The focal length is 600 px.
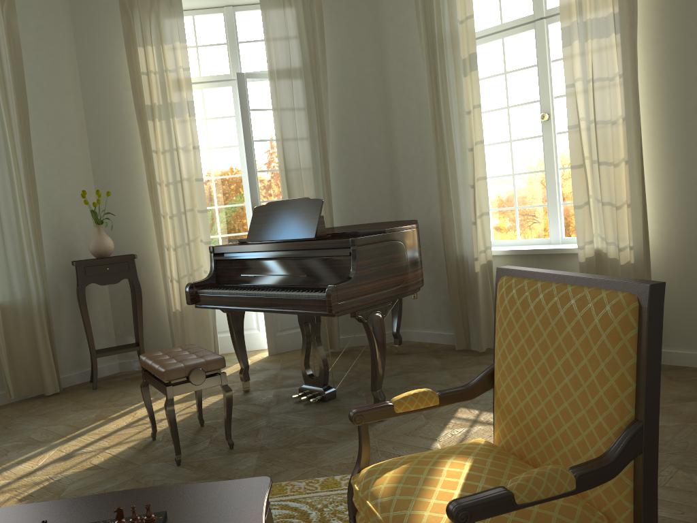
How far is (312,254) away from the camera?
3.80 metres

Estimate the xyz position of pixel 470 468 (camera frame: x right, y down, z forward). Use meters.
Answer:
(0.34, 0.57, 1.66)

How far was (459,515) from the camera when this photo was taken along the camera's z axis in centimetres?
124

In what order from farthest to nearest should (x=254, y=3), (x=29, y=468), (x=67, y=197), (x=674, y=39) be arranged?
(x=254, y=3), (x=67, y=197), (x=674, y=39), (x=29, y=468)

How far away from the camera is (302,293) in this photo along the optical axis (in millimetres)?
3697

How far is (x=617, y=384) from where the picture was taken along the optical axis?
4.76ft

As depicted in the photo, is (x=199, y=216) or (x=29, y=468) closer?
(x=29, y=468)

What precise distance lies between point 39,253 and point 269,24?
9.31 feet

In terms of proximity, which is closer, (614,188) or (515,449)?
(515,449)

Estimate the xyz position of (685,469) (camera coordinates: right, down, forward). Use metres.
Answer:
(1.53, 0.95, 2.75)

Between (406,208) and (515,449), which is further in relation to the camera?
(406,208)

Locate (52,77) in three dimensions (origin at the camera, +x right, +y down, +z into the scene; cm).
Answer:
(-265, -164, 539)

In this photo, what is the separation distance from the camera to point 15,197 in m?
4.96

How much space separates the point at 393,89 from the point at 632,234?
2.54 metres

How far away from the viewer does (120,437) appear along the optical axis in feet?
13.0

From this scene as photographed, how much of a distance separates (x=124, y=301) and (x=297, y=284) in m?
2.57

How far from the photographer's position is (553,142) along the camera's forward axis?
4.96 meters

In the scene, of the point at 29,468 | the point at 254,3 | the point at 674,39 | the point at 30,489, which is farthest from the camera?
the point at 254,3

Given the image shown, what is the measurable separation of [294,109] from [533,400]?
13.9 feet

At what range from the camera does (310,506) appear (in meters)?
2.75

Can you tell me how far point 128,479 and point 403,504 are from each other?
7.36 ft

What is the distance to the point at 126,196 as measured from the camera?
5.67m

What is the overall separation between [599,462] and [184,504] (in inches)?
47.1
